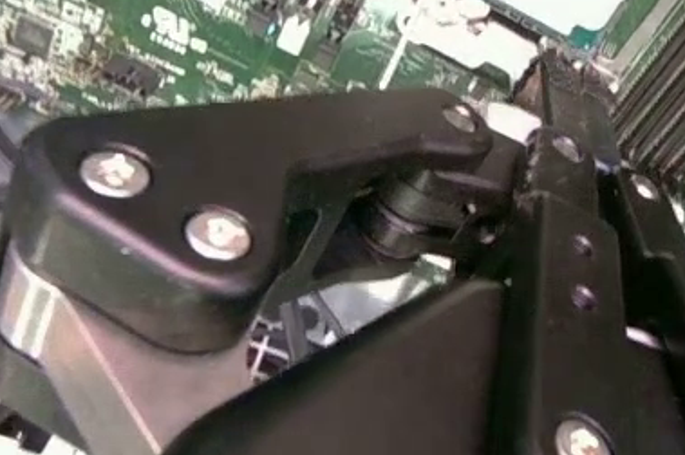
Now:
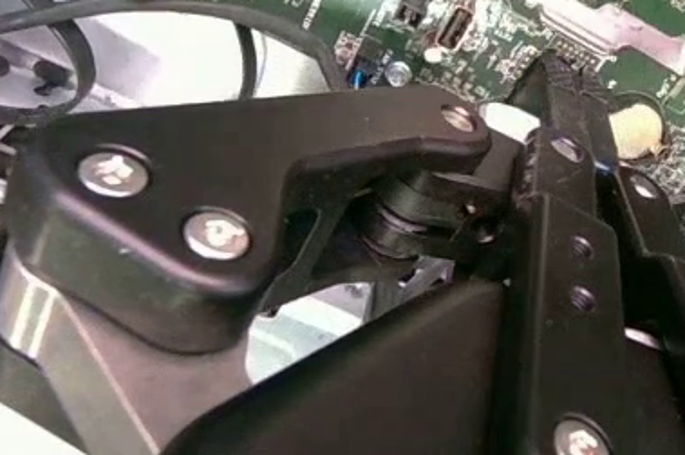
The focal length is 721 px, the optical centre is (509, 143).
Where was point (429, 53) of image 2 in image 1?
hidden
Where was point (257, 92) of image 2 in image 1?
hidden
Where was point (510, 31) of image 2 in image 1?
hidden
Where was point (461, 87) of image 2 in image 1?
hidden
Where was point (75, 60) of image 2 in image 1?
hidden
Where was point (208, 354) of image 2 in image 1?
on the gripper
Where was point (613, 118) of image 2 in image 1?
hidden
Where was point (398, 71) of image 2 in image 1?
hidden
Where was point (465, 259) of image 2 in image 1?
on the gripper
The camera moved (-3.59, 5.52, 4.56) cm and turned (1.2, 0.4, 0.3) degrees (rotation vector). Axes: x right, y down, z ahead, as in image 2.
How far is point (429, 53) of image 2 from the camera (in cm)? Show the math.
In image 1: hidden, so can't triangulate
Depth ≈ 20.4 cm
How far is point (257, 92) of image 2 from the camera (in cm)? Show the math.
In image 1: hidden, so can't triangulate
Depth ≈ 23.9 cm
